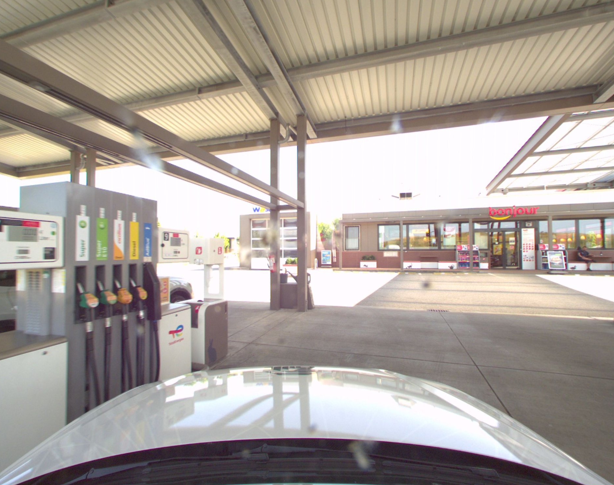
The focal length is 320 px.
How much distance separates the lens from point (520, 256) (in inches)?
774

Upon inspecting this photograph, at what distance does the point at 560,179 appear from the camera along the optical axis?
1916 centimetres

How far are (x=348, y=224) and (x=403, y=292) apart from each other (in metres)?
11.3

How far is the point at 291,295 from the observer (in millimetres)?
8027

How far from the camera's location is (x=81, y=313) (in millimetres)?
2239

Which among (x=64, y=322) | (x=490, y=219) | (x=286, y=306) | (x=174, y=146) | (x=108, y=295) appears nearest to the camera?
(x=64, y=322)

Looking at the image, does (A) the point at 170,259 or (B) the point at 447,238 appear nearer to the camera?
(A) the point at 170,259

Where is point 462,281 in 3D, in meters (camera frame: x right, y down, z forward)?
(6.71, 1.67, 14.37)

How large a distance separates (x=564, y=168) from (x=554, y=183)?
2.93 feet

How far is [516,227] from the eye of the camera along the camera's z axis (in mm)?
23041

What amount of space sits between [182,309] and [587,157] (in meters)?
18.7

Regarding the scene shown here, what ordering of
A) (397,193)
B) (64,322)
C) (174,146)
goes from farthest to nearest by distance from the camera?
(397,193)
(174,146)
(64,322)

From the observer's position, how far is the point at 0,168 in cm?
1166

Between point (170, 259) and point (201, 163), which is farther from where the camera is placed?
point (201, 163)

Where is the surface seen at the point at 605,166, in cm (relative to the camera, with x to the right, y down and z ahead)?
(1603, -408, 1848)

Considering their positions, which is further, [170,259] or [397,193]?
[397,193]

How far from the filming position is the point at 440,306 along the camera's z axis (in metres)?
8.34

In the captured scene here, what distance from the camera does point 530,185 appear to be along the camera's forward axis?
19.4m

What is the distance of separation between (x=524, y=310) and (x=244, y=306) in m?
6.67

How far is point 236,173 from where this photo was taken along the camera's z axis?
14.3 ft

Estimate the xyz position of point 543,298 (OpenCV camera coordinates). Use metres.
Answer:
(6.76, 1.59, 9.66)

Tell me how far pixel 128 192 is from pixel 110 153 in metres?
0.88

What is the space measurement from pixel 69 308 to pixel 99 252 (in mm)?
466
